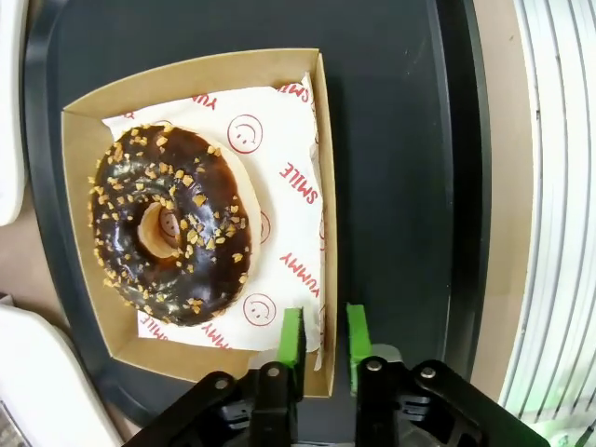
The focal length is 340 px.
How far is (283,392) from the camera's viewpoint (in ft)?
0.30

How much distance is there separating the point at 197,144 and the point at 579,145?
13.05 inches

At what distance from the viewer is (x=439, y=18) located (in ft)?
0.40

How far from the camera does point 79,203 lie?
15.7 cm

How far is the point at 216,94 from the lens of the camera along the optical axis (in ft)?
0.48

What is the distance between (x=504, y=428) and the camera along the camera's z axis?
6.5 centimetres

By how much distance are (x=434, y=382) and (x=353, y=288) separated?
0.256 feet

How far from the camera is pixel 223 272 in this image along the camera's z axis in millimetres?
134

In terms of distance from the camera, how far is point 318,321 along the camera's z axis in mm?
162

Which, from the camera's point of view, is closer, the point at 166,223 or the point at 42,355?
the point at 166,223

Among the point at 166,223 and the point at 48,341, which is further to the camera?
the point at 48,341

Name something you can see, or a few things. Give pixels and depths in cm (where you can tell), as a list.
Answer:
- tray (400, 140): 14.1 cm
- donut (172, 224)

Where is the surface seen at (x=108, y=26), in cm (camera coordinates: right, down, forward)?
(-11.7, -12.8, 14.7)

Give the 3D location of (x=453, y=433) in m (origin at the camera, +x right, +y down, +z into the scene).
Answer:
(0.042, 0.055, 0.078)

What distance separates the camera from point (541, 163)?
0.25 metres

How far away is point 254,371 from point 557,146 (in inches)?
12.43

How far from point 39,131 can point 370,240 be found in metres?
0.22

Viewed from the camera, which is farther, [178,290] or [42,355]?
[42,355]
